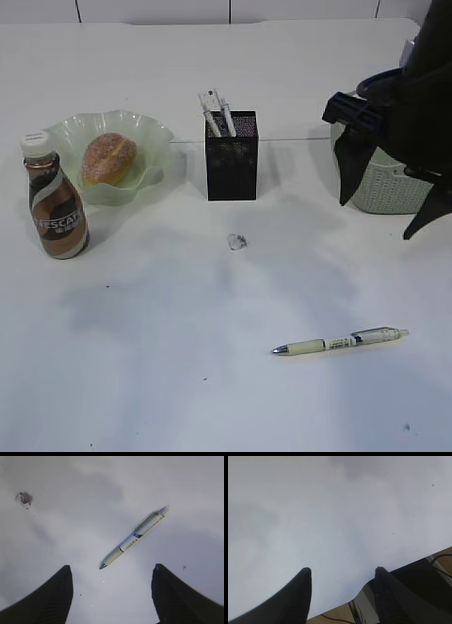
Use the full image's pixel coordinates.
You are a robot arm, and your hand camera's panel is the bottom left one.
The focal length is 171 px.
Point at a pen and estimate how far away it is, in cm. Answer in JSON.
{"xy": [134, 537], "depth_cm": 26.6}
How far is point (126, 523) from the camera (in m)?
0.27
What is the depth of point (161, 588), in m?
0.10
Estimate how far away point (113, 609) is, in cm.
32.9
